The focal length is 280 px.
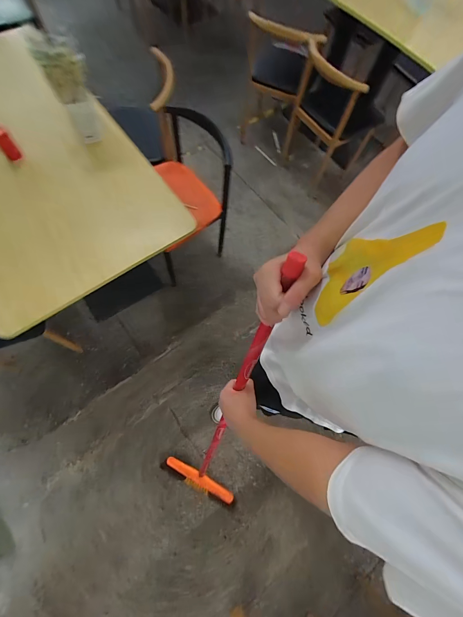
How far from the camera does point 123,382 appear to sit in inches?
52.00

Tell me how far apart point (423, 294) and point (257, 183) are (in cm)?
167.7

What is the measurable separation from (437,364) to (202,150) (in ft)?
6.753

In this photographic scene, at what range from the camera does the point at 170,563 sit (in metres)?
1.080

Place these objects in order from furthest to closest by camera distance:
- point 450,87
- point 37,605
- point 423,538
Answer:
point 37,605, point 450,87, point 423,538

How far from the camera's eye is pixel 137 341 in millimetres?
1392

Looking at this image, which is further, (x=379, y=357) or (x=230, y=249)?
(x=230, y=249)

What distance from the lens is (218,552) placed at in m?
1.107

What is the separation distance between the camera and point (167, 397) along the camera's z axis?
131.3 centimetres

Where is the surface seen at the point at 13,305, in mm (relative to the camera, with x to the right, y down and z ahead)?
(-546, -9, 704)

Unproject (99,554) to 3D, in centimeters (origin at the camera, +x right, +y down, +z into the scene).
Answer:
(-51.4, 95.6, 109.0)

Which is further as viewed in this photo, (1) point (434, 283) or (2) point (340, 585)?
(2) point (340, 585)

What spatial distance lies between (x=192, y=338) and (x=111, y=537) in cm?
86.2

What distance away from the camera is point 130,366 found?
1.342 metres

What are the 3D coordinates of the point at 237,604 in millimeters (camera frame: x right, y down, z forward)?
(20, 1099, 1041)

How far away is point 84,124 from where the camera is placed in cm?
86.1

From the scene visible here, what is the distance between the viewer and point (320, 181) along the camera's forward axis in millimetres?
1738

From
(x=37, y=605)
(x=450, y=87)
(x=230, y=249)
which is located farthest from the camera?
(x=230, y=249)

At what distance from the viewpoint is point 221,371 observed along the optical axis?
4.511 ft

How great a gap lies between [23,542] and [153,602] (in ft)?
1.748

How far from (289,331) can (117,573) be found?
128.9 cm

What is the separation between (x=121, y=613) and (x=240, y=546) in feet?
1.592
